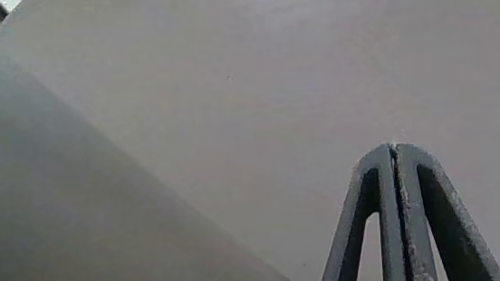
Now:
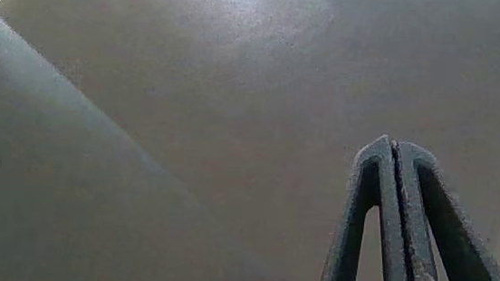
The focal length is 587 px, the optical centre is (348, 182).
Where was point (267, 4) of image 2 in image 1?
out of view
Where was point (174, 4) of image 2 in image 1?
out of view
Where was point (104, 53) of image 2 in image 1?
out of view
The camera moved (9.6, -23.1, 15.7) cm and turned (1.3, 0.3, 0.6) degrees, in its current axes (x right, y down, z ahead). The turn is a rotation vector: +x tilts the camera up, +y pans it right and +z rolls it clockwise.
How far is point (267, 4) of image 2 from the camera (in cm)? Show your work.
In image 1: out of view, so can't triangulate
Depth by eye ≈ 33.5 cm
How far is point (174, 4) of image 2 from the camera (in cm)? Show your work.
In image 1: out of view, so can't triangulate
Depth by eye ≈ 35.5 cm
